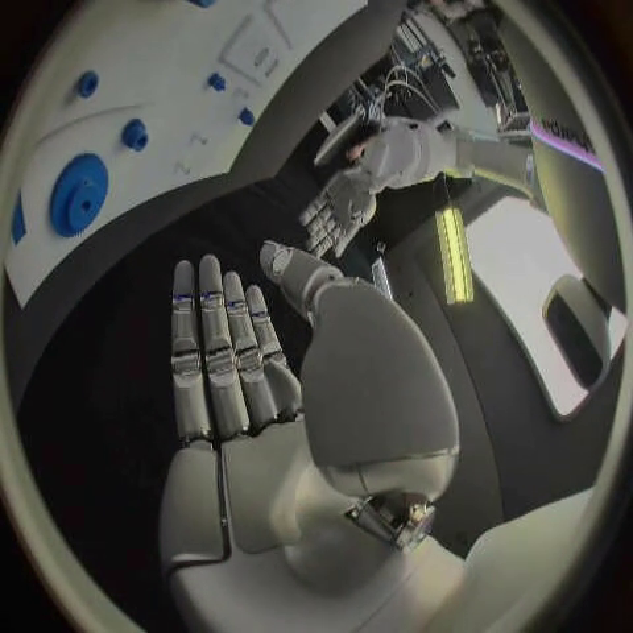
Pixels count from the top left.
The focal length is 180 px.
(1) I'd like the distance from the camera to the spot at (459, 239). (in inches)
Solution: 23.8 inches
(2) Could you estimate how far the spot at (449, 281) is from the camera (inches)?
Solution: 26.0 inches
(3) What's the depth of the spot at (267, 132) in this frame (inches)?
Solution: 13.1 inches
